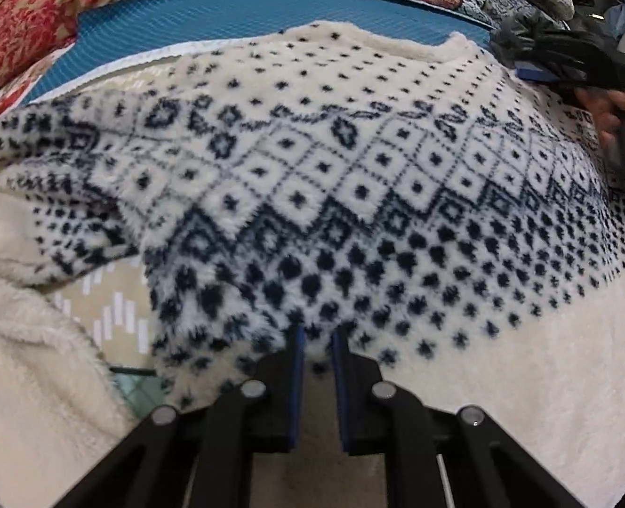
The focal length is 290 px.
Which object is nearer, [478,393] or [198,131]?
[478,393]

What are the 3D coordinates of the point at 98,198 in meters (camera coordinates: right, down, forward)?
(-0.102, -0.028, 0.110)

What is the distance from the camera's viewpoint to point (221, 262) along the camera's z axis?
0.10 m

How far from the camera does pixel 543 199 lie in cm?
13.7

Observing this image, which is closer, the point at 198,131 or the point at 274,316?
the point at 274,316

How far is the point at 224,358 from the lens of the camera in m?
0.10

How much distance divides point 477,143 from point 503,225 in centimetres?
5.5

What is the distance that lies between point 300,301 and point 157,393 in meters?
0.07

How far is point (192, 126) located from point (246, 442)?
0.14 metres

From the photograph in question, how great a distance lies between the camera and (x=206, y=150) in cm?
12.5

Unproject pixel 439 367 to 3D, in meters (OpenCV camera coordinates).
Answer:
(0.051, 0.045, 0.103)

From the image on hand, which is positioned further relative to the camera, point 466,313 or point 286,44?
point 286,44

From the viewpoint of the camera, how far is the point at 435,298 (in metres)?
0.11

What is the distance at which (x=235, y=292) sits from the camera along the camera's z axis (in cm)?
10.4

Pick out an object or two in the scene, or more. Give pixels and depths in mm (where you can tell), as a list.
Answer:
- teal mat (264, 11)
- cream fleece sweater (358, 180): 131 mm

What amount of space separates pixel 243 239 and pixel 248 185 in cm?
2.5

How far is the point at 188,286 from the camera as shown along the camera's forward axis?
101 mm

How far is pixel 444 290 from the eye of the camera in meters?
0.12
